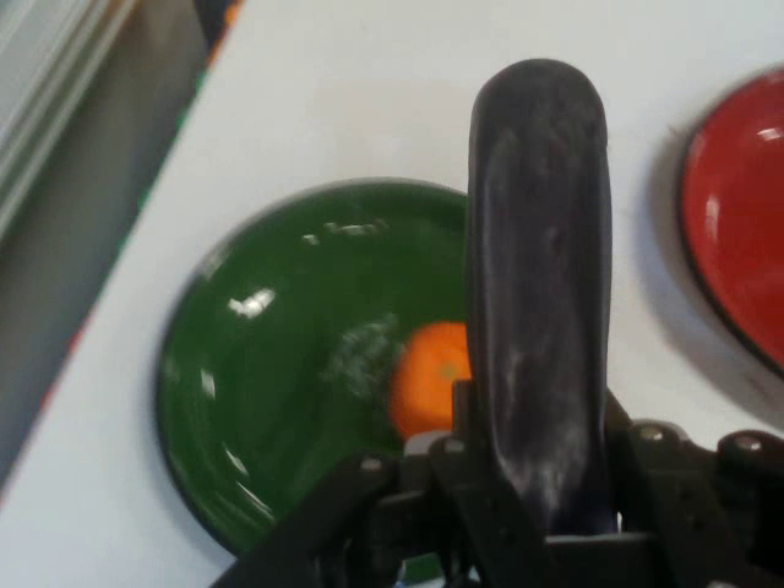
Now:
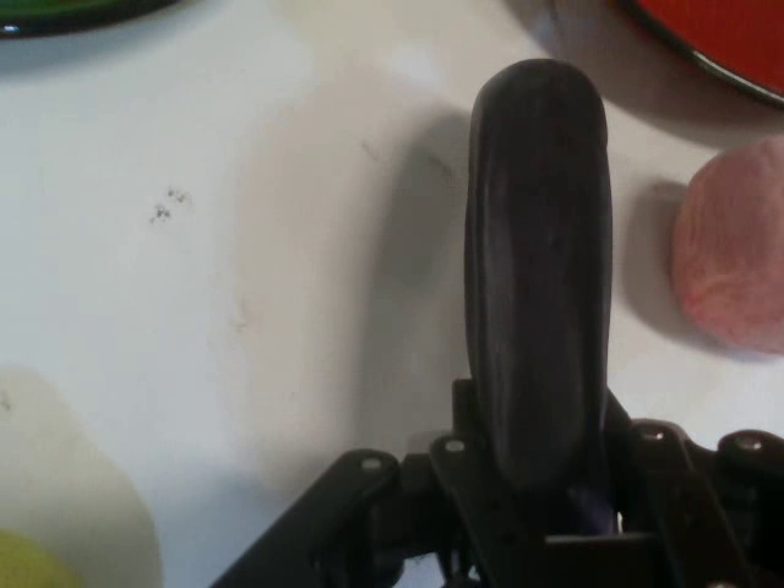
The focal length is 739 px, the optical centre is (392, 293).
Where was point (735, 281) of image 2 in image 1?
out of view
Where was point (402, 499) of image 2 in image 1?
moved
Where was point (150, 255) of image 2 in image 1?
out of view
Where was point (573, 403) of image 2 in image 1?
moved
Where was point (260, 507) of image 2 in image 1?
out of view
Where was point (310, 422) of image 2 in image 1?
out of view
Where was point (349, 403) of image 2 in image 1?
out of view
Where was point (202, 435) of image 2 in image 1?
out of view
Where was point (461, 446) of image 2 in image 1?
on the gripper
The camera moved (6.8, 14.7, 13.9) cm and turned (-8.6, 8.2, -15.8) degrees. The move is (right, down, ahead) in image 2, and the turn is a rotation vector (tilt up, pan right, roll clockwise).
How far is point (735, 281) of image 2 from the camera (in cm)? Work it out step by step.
In image 1: out of view, so can't triangulate
Depth by eye ≈ 22.5 cm
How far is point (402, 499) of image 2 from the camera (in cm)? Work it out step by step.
In image 1: it moved, so can't triangulate
Depth by eye ≈ 13.4 cm
